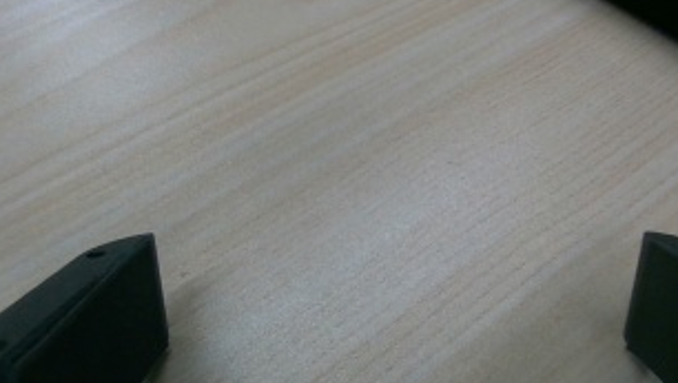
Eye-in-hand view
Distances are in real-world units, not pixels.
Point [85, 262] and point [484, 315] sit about 3.1 inches from each other.
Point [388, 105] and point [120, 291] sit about 3.3 inches from each other.
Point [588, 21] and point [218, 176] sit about 4.7 inches from each other.
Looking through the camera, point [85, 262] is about 2.9 inches away.
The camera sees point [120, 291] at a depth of 2.9 inches.
